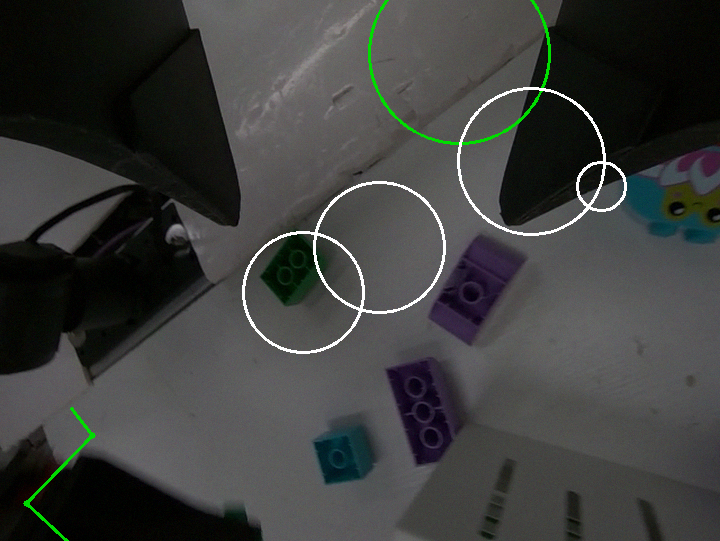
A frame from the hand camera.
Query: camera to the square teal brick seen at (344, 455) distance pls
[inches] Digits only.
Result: 11.7
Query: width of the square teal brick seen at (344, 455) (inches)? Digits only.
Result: 1.5
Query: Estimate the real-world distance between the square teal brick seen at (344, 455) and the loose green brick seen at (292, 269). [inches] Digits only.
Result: 5.2
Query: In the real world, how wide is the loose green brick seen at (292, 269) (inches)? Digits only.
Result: 1.8
